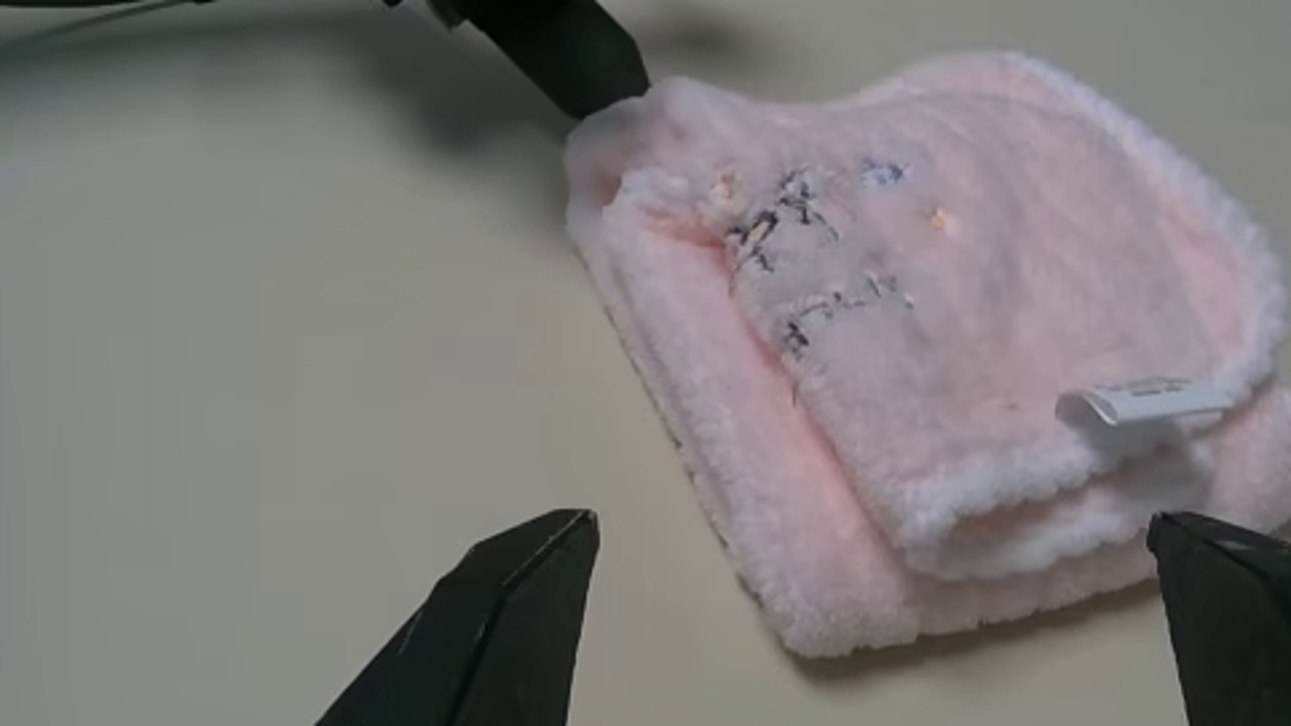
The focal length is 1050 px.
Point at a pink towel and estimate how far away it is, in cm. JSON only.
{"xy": [866, 290], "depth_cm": 22.1}
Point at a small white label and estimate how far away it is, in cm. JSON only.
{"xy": [1153, 397], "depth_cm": 20.8}
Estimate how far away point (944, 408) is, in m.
0.21
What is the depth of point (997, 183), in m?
0.24
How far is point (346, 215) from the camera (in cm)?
27.4
